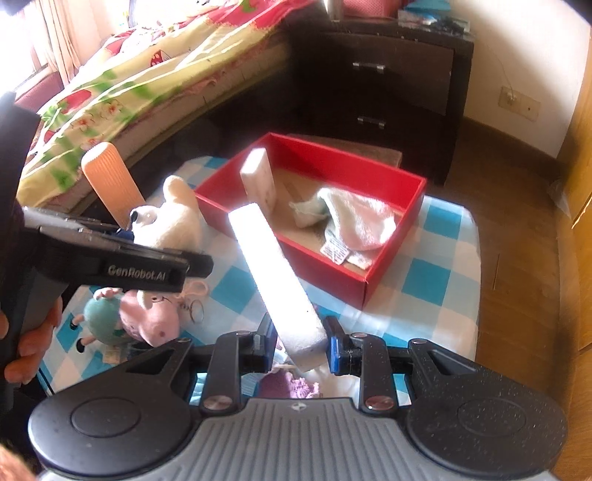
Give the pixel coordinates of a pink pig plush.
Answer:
[144,315]

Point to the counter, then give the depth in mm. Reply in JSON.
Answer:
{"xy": [437, 281], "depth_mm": 311}

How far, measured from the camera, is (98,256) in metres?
0.10

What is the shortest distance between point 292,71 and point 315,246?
27.23 inches

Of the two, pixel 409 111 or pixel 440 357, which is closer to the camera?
pixel 440 357

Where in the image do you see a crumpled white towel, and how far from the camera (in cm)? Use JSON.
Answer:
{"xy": [355, 222], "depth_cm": 32.3}

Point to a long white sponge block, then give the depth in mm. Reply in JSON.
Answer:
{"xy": [274, 274], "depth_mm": 124}

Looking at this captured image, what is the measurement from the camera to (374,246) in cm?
32.0

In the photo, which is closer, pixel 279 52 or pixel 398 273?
pixel 398 273

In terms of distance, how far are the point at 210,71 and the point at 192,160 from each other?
0.23 m

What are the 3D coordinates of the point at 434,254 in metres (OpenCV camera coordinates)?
(0.178, -0.004, 0.334)

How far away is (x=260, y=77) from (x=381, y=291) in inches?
27.06

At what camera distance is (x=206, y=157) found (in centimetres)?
54.0

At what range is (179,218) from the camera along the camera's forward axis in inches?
7.07

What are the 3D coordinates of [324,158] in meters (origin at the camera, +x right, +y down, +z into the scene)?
(0.039, -0.153, 0.408)

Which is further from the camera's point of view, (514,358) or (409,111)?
(409,111)

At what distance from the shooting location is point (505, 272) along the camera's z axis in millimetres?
577

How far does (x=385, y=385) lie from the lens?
0.206 feet

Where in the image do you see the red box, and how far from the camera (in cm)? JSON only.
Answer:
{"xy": [355, 259], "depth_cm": 33.8}

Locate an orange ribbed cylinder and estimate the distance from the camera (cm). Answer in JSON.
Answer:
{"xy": [107, 181], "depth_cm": 29.1}

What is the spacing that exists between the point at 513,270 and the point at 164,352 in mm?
793

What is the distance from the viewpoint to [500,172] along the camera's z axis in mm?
797

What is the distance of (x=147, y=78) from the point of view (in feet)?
1.50
